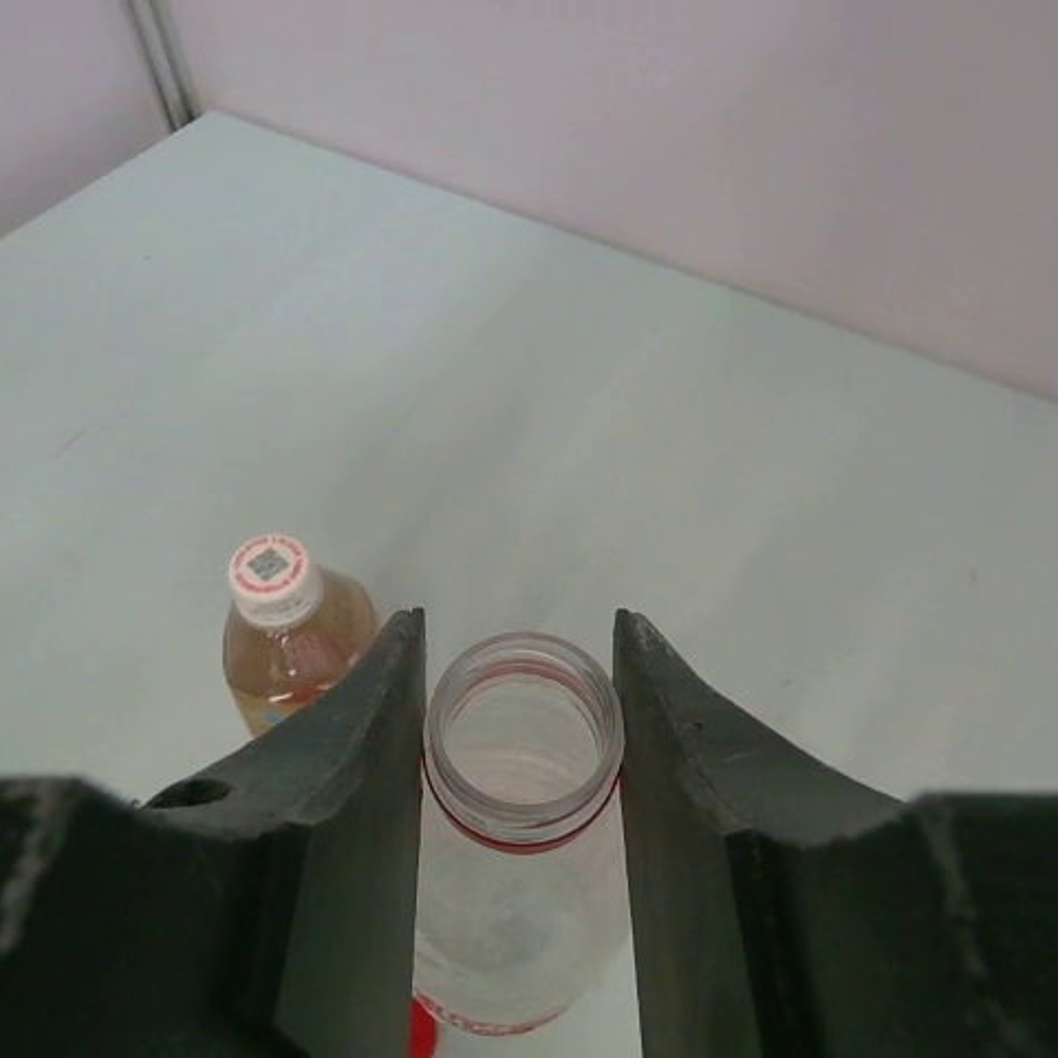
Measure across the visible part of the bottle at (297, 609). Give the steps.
Physical span ~ 5.5 cm
Endpoints: (223, 658), (347, 577)
Span in the image = sqrt((347 - 223)**2 + (658 - 577)**2) = 148 px
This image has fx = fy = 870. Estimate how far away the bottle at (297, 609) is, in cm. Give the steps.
Distance from the camera = focal length * physical span / span in the image = 870 * 5.5 / 148 = 32.3 cm
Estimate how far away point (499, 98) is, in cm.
67.2
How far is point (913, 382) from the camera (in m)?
0.613
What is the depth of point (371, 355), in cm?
64.0
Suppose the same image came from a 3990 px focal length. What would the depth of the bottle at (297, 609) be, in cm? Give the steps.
Distance from the camera = focal length * physical span / span in the image = 3990 * 5.5 / 148 = 148.3 cm
